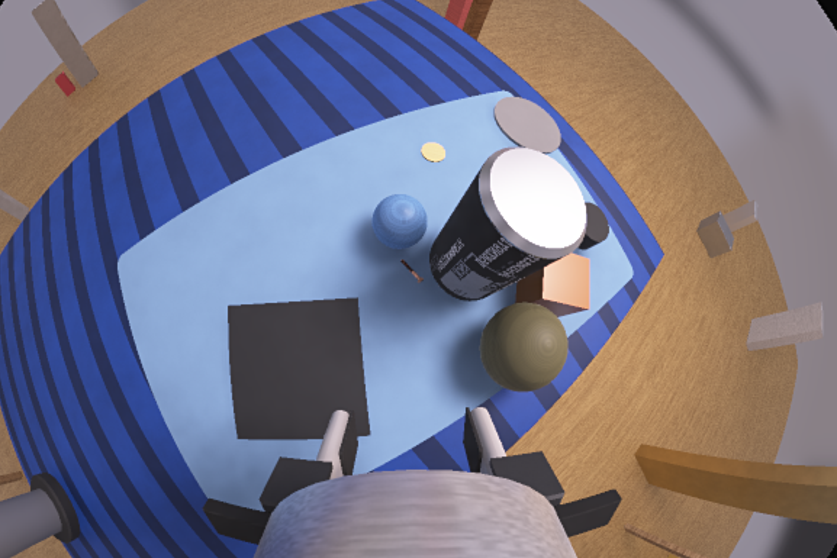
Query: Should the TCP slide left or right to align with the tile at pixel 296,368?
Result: Left
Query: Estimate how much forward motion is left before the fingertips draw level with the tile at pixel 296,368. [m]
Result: 0.089 m
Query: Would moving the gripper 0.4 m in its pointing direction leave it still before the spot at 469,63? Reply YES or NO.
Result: NO
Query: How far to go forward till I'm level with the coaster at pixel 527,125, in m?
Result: 0.226 m
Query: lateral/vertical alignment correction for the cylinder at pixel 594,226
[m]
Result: 0.183 m to the right and 0.091 m up
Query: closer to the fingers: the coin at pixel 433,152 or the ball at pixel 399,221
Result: The ball
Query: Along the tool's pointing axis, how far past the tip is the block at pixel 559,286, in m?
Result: 0.103 m
